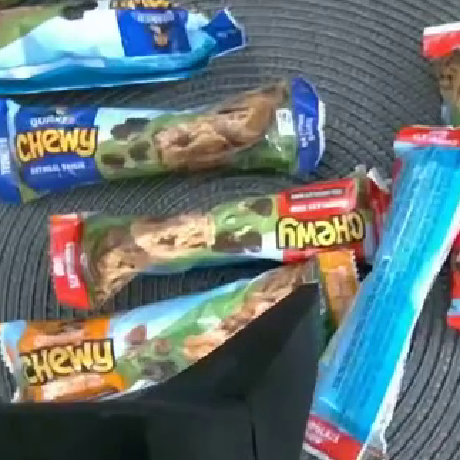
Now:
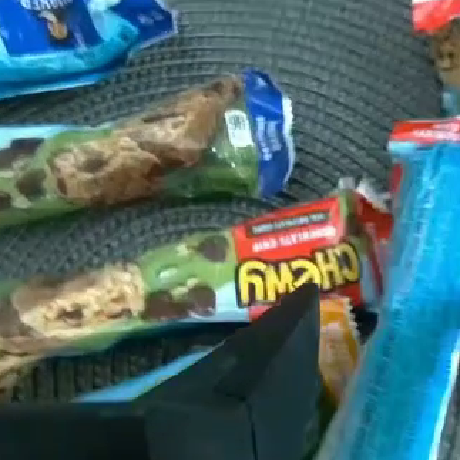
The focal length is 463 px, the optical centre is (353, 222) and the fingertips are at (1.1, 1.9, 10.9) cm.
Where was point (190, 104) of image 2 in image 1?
[251, 102]
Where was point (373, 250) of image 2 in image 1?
[375, 220]
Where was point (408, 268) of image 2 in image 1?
[396, 233]
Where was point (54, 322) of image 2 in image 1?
[156, 246]
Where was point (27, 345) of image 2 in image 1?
[137, 259]
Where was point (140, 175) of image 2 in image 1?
[213, 151]
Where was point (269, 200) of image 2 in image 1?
[302, 176]
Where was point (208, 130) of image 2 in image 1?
[263, 122]
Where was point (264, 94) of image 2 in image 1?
[305, 97]
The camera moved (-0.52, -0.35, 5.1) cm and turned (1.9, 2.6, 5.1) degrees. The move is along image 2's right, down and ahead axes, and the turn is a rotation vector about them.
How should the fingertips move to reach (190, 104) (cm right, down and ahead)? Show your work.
Match in image 1: (251, 102)
Lens distortion: small
Without the rotation = (251, 102) rotated by (-1.9, -2.6, -5.1) degrees = (220, 127)
Parallax in x = 220 − 190 = 30 px
Pixels from centre = 220 − 353 = -133 px
Depth = (focal length × move right − pixels from centre × move ahead) ÷ parallax = (463 × (-0.52) − (-133) × 5.1) ÷ 30 = (-240.76 − (-678.3)) ÷ 30 = 437.54 ÷ 30 = 14.6 cm
Right of the camera = (x − centre x) × depth ÷ focal length = (190 − 353) × 14.6 ÷ 463 = -5.1 cm
Down from the camera = (y − centre y) × depth ÷ focal length = (104 − 222) × 14.6 ÷ 463 = -3.7 cm
Offset = (right, down, depth) − fingertips = (-5.1, -3.7, 14.6) − (1.1, 1.9, 10.9) = (-6.2, -5.6, 3.7) cm
Between the fingers? no
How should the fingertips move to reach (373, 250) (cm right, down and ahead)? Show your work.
Match in image 1: (375, 220)
Lens distortion: small
Without the rotation = (375, 220) rotated by (-1.9, -2.6, -5.1) degrees = (354, 234)
Parallax in x = 354 − 373 = -19 px
Pixels from centre = 354 − 353 = 1 px
Depth = (focal length × move right − pixels from centre × move ahead) ÷ parallax = (463 × (-0.52) − 1 × 5.1) ÷ (-19) = (-240.76 − 5.1) ÷ (-19) = -245.86 ÷ (-19) = 12.9 cm
Right of the camera = (x − centre x) × depth ÷ focal length = (373 − 353) × 12.9 ÷ 463 = 0.6 cm
Down from the camera = (y − centre y) × depth ÷ focal length = (250 − 222) × 12.9 ÷ 463 = 0.8 cm
Offset = (right, down, depth) − fingertips = (0.6, 0.8, 12.9) − (1.1, 1.9, 10.9) = (-0.5, -1.1, 2.0) cm
Between the fingers? no
